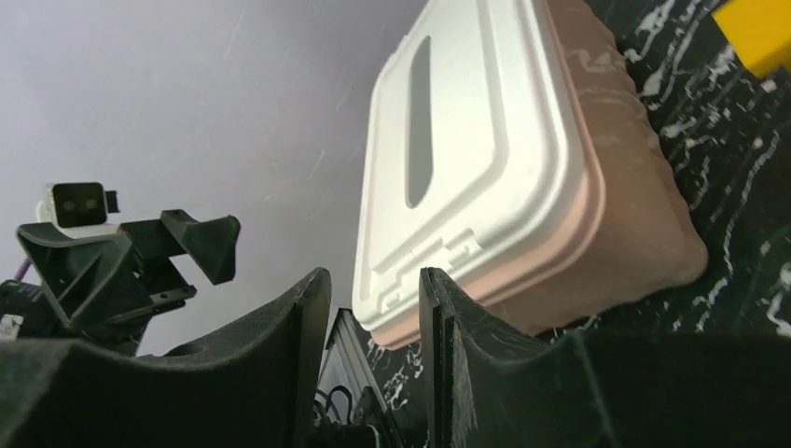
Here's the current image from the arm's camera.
How far should the hand move laterally to line up with the white lid?
Answer: Right by 6.1 cm.
Teleop check — nudging the hand 6 cm forward, would it still be short of the white lid?
Answer: Yes.
